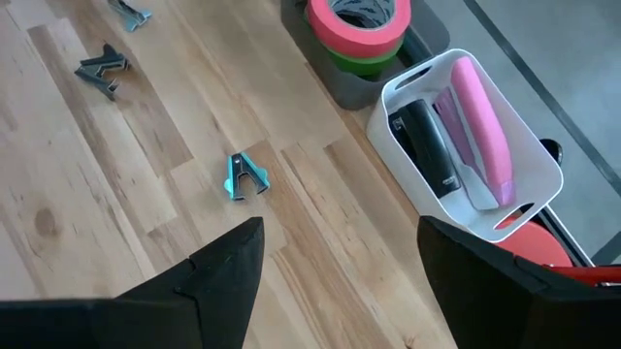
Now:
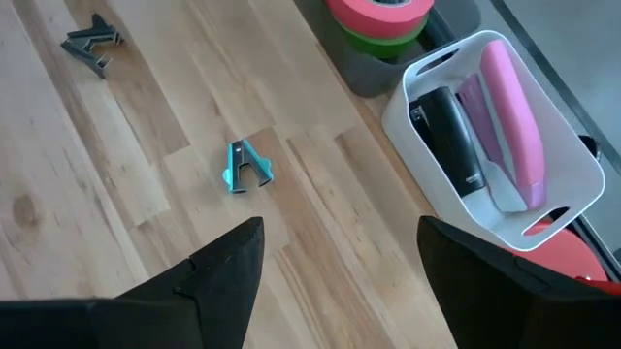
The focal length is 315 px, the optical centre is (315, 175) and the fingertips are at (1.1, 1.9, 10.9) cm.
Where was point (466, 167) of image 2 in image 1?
[442, 170]
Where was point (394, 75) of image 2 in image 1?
[374, 90]
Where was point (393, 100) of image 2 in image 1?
[375, 113]
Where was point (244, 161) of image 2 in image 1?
[242, 171]
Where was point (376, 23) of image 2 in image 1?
[357, 46]
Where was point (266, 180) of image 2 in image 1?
[263, 188]
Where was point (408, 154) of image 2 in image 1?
[391, 160]
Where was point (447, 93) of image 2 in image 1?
[423, 105]
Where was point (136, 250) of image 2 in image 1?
[147, 256]
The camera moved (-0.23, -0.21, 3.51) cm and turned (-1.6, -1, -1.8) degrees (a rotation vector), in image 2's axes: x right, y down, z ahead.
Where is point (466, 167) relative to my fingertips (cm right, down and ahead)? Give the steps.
Match in image 1: (442, 170)
Lens distortion: small
Corrected for the turn = (442, 170) rotated by (1.6, 1, 1.8) degrees = (449, 165)
Disparity in x = 449 - 466 = -17 px
Pixels from centre = 449 - 315 = 134 px
Depth = (focal length × move right - pixels from centre × move ahead) / disparity = (315 × (-0.23) - 134 × 3.51) / (-17) = (-72.45 - 470.34) / (-17) = -542.79 / (-17) = 31.9 cm
Right of the camera = (x - centre x) × depth / focal length = (466 - 315) × 31.9 / 315 = 15.3 cm
Down from the camera = (y - centre y) × depth / focal length = (167 - 175) × 31.9 / 315 = -0.8 cm
Offset = (right, down, depth) - fingertips = (15.3, -0.8, 31.9) - (1.1, 1.9, 10.9) = (14.2, -2.7, 21.0) cm
If I closed now, would that point be between the fingertips? no
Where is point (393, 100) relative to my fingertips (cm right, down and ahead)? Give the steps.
Match in image 1: (375, 113)
Lens distortion: small
Corrected for the turn = (375, 113) rotated by (1.6, 1, 1.8) degrees = (383, 106)
Disparity in x = 383 - 393 = -10 px
Pixels from centre = 383 - 315 = 68 px
Depth = (focal length × move right - pixels from centre × move ahead) / disparity = (315 × (-0.23) - 68 × 3.51) / (-10) = (-72.45 - 238.68) / (-10) = -311.13 / (-10) = 31.1 cm
Right of the camera = (x - centre x) × depth / focal length = (393 - 315) × 31.1 / 315 = 7.7 cm
Down from the camera = (y - centre y) × depth / focal length = (100 - 175) × 31.1 / 315 = -7.4 cm
Offset = (right, down, depth) - fingertips = (7.7, -7.4, 31.1) - (1.1, 1.9, 10.9) = (6.6, -9.3, 20.2) cm
If I closed now, would that point be between the fingertips? no
